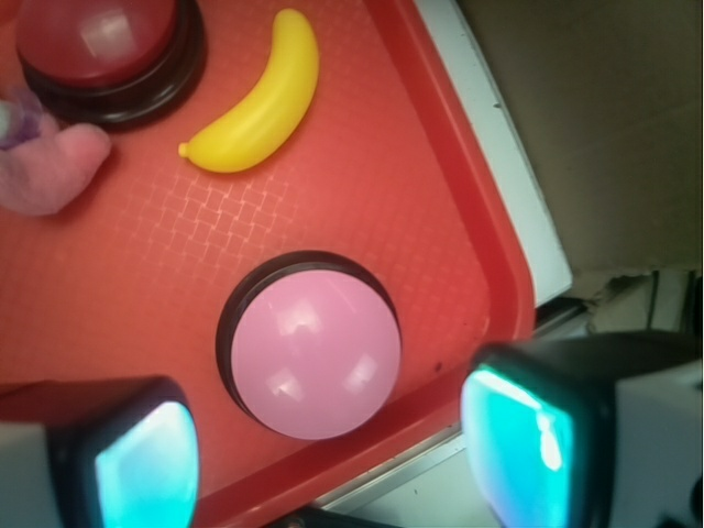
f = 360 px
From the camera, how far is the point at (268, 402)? 5.8 inches
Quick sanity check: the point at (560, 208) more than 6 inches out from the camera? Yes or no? yes
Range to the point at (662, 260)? 6.5 inches
